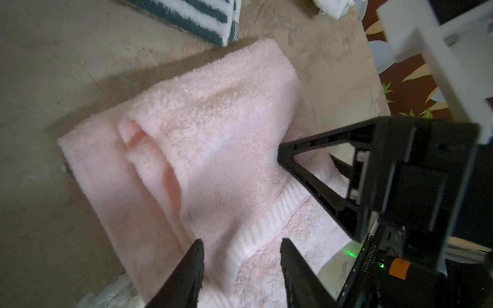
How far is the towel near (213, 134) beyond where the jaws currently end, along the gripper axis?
35 mm.

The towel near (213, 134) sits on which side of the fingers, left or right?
Left!

